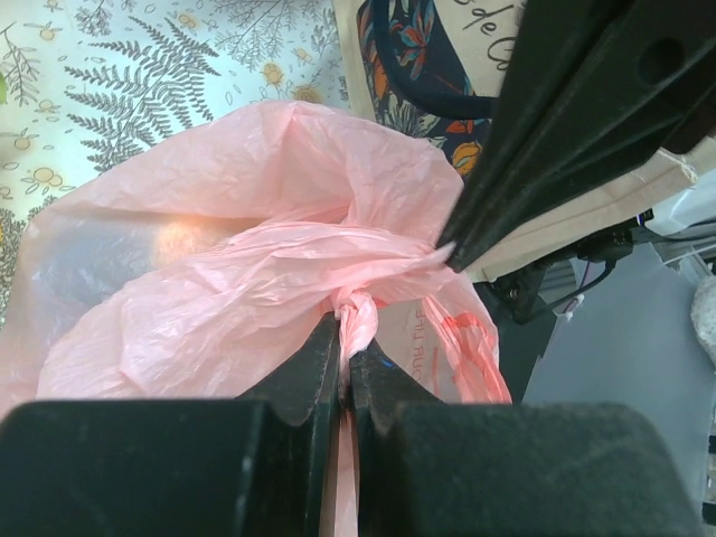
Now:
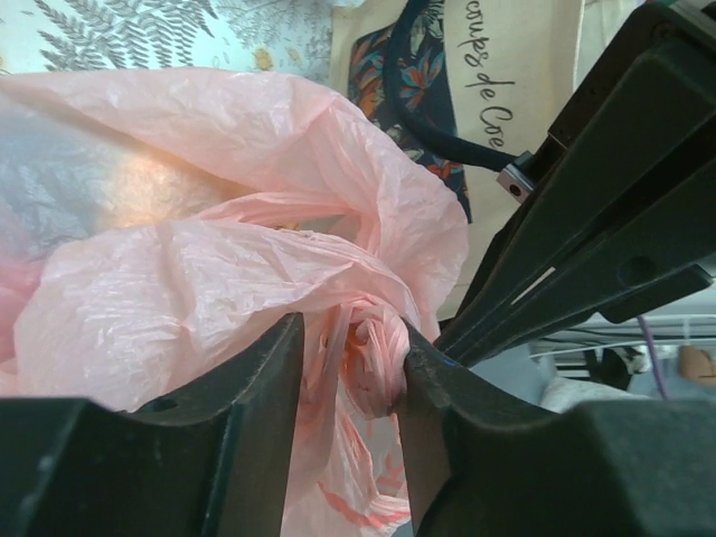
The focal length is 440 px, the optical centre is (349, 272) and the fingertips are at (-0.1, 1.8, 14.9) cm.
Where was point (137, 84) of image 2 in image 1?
[138, 168]
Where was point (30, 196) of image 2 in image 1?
[93, 290]
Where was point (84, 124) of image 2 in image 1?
[119, 215]
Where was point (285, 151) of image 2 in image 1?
[278, 172]
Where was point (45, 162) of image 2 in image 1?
[96, 260]
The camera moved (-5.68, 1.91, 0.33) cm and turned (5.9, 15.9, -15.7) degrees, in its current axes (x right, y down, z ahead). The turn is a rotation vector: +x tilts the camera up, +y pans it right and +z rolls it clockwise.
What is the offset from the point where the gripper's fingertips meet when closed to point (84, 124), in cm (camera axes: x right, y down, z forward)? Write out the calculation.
Match in image 1: (119, 215)
Lens distortion: small
Corrected for the turn = (119, 215) rotated by (-5.9, -15.9, 15.7) degrees = (-36, 163)
Parallax in x = -36 - 84 = -120 px
Pixels from centre = -36 - 349 = -385 px
Depth = (focal length * move right - pixels from centre * move ahead) / parallax = (440 * (-5.68) - (-385) * 0.33) / (-120) = (-2499.2 - (-127.05)) / (-120) = -2372.15 / (-120) = 19.8 cm
Right of the camera ~ -12.1 cm
Down from the camera ~ -6.7 cm
From the fingertips = (right, down, depth) - fingertips = (-12.1, -6.7, 19.8) - (-0.1, 1.8, 14.9) = (-12.0, -8.5, 4.9) cm
Between the fingers? no
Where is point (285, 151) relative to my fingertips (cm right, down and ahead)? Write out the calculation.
Match in image 1: (278, 172)
Lens distortion: small
Corrected for the turn = (278, 172) rotated by (-5.9, -15.9, 15.7) degrees = (174, 179)
Parallax in x = 174 - 285 = -111 px
Pixels from centre = 174 - 349 = -175 px
Depth = (focal length * move right - pixels from centre * move ahead) / parallax = (440 * (-5.68) - (-175) * 0.33) / (-111) = (-2499.2 - (-57.75)) / (-111) = -2441.45 / (-111) = 22.0 cm
Right of the camera = (x - centre x) * depth / focal length = (285 - 349) * 22.0 / 440 = -3.2 cm
Down from the camera = (y - centre y) * depth / focal length = (151 - 272) * 22.0 / 440 = -6.0 cm
From the fingertips = (right, down, depth) - fingertips = (-3.2, -6.0, 22.0) - (-0.1, 1.8, 14.9) = (-3.1, -7.8, 7.1) cm
Between the fingers? no
